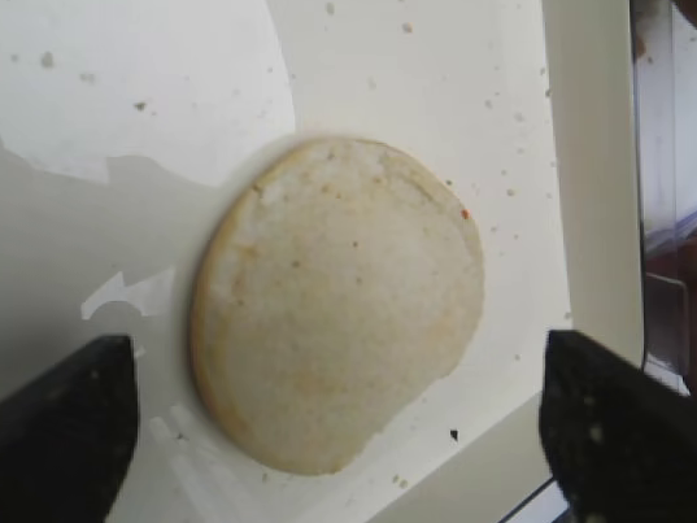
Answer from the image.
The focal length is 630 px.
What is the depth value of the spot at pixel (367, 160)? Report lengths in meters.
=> Roughly 0.159 m from the viewpoint.
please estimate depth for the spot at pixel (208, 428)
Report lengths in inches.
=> About 6.6 in from the camera.
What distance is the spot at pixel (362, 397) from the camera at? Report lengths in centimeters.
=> The depth is 17.6 cm.
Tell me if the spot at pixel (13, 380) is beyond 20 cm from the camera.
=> No.
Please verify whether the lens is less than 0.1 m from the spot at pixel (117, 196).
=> No.
